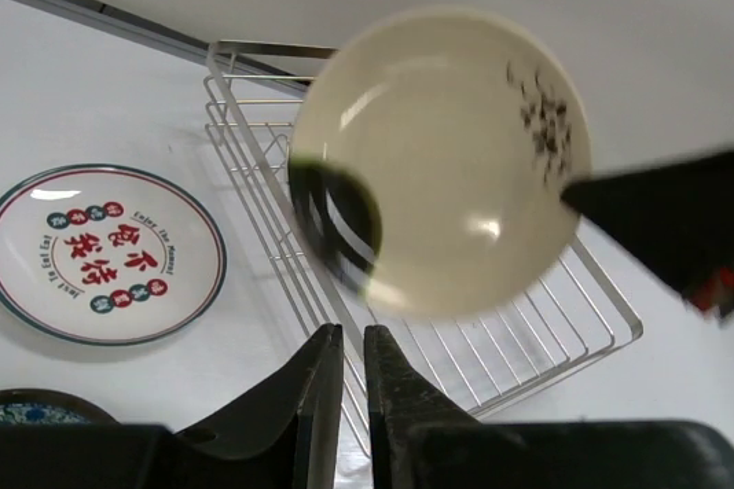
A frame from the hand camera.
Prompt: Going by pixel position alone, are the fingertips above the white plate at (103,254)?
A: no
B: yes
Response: A

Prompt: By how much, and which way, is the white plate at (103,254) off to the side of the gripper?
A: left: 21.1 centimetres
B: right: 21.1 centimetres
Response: A

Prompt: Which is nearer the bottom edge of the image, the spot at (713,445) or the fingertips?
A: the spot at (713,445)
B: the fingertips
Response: A

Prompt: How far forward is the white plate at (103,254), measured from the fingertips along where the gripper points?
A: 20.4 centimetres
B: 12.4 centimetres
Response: A

